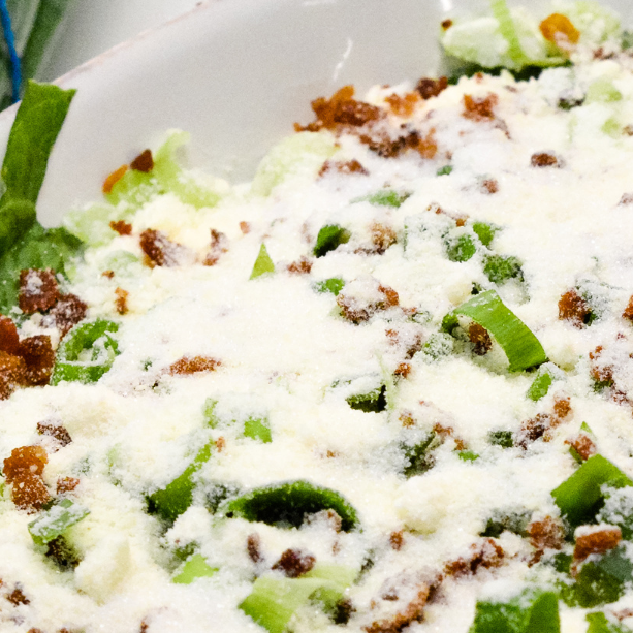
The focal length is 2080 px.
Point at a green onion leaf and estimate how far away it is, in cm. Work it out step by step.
Location: (504, 328)
Opposite edges: (471, 297), (544, 362)
Size in pixels = √((544 − 471)² + (362 − 297)²) = 98 px
Physical size ≈ 1.6 cm
Depth = focal length × physical size / size in pixels = 2080 × 1.6 / 98 = 34.0 cm
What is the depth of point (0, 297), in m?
0.375
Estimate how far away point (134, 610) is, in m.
0.320
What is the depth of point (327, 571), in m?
0.320
